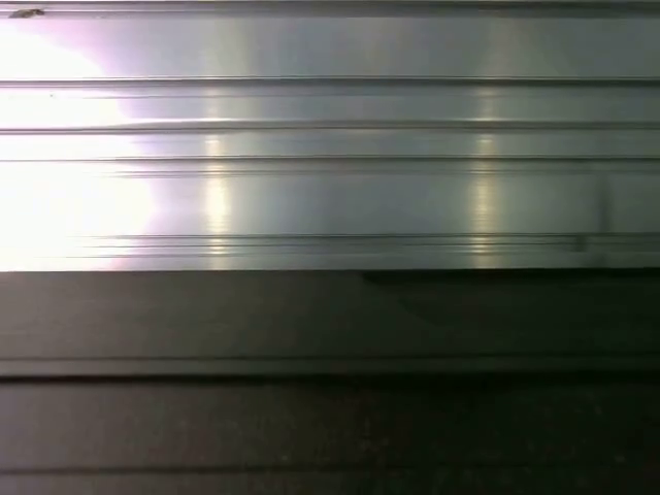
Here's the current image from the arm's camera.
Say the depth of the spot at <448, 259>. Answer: The camera is 24.9 cm from the spot at <448, 259>.
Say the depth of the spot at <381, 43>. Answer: The camera is 21.9 cm from the spot at <381, 43>.
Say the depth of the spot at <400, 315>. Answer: The camera is 21.6 cm from the spot at <400, 315>.
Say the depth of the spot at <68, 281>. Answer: The camera is 23.8 cm from the spot at <68, 281>.
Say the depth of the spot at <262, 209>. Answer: The camera is 23.9 cm from the spot at <262, 209>.
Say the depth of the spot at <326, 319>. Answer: The camera is 21.4 cm from the spot at <326, 319>.
